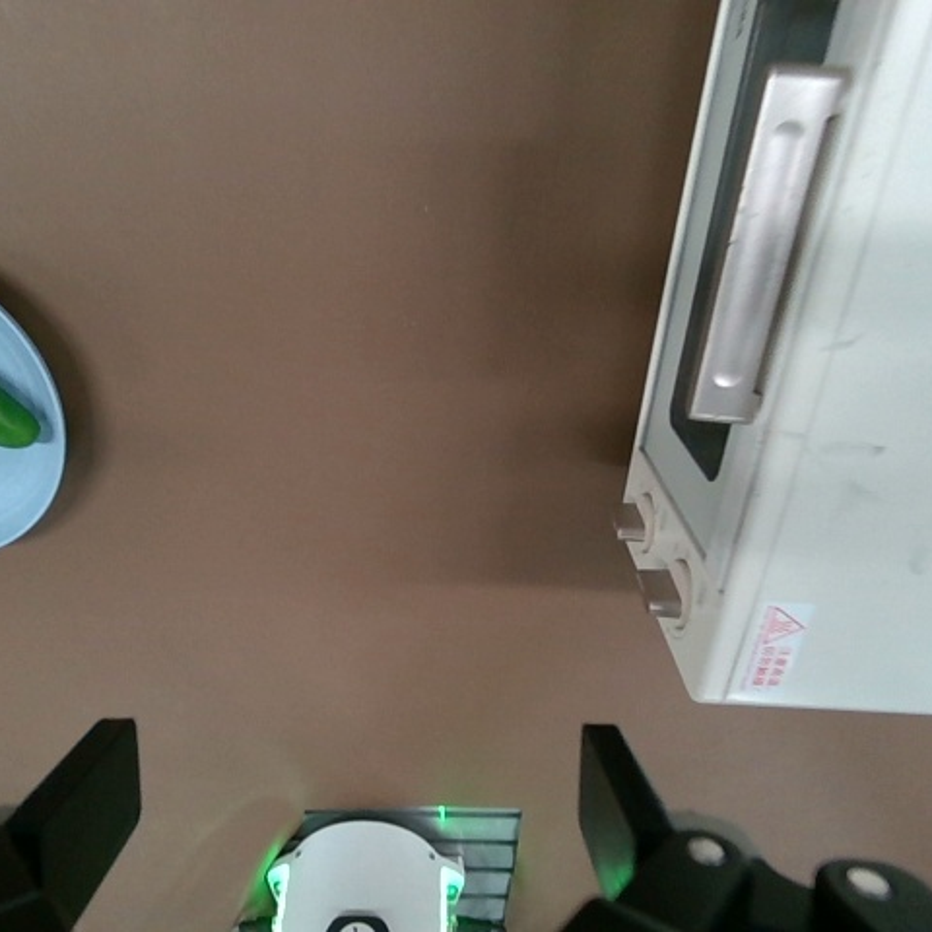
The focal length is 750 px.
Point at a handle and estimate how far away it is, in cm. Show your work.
Location: (802, 96)
Endpoints: (714, 420), (809, 67)
Span in pixels = sqrt((809 - 714)^2 + (420 - 67)^2) = 366 px
Real span: about 13.2 cm
Distance from the camera = focal length * real span / span in pixels = 750 * 13.2 / 366 = 27.0 cm
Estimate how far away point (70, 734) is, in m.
0.644
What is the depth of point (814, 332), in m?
0.279
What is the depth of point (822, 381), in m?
0.287
